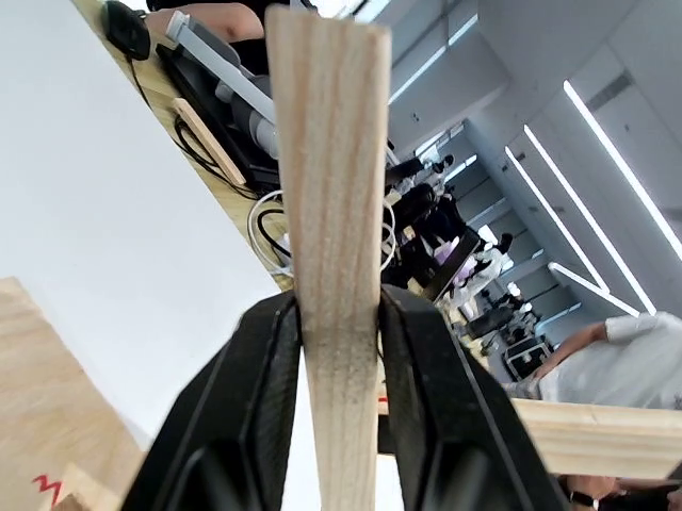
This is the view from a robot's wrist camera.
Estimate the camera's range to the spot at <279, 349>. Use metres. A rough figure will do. around 0.07 m
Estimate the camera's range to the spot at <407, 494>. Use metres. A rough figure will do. around 0.07 m
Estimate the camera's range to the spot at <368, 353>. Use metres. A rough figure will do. around 0.09 m
